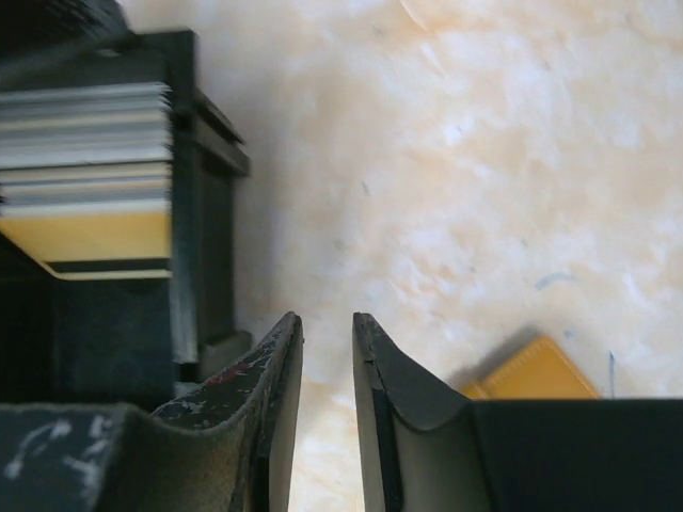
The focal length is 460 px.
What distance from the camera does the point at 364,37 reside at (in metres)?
0.241

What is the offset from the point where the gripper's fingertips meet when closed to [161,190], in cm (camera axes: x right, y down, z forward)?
(-7.1, -4.9, 4.3)

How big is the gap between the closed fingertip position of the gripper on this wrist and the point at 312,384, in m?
0.098

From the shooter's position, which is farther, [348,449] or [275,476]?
[348,449]

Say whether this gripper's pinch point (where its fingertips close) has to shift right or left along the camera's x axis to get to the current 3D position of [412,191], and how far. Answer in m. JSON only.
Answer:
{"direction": "right", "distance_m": 0.040}

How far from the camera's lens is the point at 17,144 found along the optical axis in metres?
0.194

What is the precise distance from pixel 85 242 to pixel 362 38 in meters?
0.170

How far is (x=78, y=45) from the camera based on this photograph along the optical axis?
0.485 ft

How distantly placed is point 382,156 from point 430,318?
0.283 feet

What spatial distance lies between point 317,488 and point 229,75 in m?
0.220

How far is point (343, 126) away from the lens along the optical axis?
0.240 m

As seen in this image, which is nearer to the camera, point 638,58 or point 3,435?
point 3,435

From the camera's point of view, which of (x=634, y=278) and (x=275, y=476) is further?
(x=634, y=278)

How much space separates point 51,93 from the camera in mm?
189

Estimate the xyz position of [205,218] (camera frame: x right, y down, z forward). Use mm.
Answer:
(-58, -16, 198)

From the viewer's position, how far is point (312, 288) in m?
0.238

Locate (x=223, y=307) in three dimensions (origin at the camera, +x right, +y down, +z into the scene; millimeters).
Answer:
(-56, 25, 218)

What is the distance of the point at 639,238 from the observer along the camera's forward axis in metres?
0.226

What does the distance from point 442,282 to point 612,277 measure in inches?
3.28

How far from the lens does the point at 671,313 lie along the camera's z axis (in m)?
0.224

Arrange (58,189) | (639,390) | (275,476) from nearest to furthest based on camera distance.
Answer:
(275,476)
(58,189)
(639,390)

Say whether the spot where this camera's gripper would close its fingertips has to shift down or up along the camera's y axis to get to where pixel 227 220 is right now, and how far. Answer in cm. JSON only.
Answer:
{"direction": "up", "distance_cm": 3.9}

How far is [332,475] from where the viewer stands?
23.3cm

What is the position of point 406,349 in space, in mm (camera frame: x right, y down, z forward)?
(33, 47, 233)

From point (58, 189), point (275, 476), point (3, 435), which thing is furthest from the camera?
point (58, 189)

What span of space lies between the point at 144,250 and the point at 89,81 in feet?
0.248

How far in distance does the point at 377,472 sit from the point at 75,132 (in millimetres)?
186
